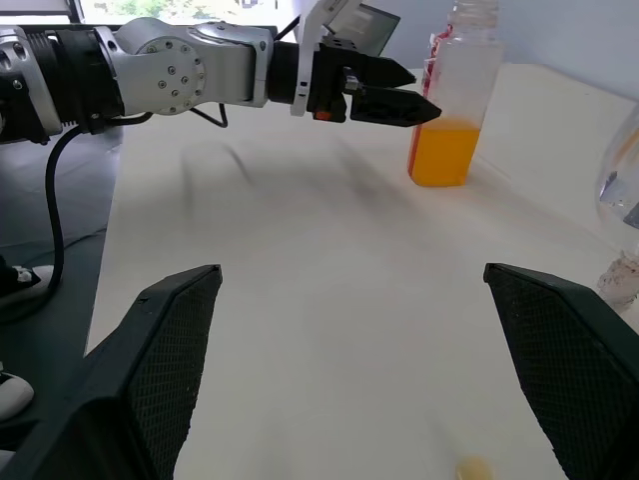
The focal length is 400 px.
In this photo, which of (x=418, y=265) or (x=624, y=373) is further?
(x=418, y=265)

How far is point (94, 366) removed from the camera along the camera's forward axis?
0.198 ft

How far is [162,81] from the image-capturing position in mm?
289

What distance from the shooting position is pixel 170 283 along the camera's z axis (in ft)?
0.273

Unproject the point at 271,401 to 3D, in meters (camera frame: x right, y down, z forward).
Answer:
(-0.023, 0.084, 0.207)

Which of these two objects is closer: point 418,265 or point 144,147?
point 418,265

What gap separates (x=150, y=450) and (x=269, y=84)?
304 mm

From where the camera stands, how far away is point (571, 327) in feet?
0.230

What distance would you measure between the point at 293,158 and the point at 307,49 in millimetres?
149

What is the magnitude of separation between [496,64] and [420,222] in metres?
0.141

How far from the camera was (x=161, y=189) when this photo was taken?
372 mm

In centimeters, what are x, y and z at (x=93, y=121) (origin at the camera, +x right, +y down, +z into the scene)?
(-16.3, -8.8, 28.8)

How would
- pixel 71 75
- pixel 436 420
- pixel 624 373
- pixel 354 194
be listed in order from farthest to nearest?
pixel 354 194 → pixel 71 75 → pixel 436 420 → pixel 624 373

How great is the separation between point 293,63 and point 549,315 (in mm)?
278

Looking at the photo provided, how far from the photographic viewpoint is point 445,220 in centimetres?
34.6

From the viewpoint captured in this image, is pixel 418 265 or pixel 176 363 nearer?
pixel 176 363

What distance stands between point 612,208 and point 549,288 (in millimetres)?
128

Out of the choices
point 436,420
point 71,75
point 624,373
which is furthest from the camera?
point 71,75

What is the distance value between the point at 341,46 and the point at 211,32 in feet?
0.331

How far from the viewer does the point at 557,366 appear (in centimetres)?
7.4

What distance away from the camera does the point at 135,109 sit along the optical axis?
293 mm

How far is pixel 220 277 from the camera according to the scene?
10.4cm

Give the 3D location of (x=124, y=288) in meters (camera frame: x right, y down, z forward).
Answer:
(-0.132, 0.033, 0.272)
